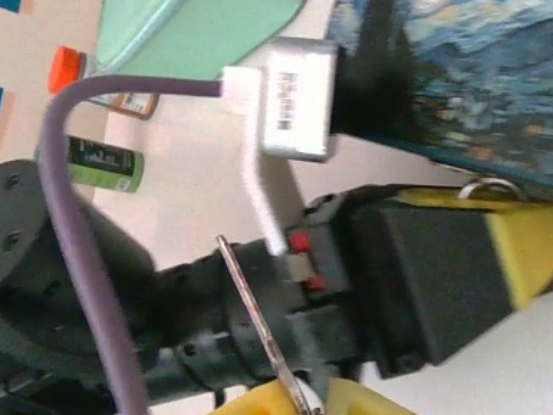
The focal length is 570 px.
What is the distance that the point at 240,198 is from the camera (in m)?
0.45

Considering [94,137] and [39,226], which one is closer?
[39,226]

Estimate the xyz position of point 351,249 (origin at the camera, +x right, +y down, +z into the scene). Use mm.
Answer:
(26, 15, 196)

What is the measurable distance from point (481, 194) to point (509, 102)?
0.175 feet

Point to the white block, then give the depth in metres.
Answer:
(300, 112), 0.194 metres

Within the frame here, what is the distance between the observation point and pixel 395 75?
210mm

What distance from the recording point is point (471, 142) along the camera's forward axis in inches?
6.90

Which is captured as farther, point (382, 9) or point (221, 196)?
point (221, 196)

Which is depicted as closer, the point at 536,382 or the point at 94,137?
the point at 536,382

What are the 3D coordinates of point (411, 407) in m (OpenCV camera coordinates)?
(0.066, 0.097, 0.270)

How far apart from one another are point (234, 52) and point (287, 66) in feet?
0.94

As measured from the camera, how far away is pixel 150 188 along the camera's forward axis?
2.031 feet

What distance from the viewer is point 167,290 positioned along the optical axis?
9.14 inches

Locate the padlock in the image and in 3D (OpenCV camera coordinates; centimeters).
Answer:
[487,188], at (8.0, -0.7, 21.1)

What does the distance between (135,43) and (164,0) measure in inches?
2.54

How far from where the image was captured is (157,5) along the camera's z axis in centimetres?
41.3

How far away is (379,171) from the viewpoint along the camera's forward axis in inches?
12.61

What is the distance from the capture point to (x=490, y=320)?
0.625 ft

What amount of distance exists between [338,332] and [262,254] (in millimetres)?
50

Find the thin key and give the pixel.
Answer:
(263, 320)
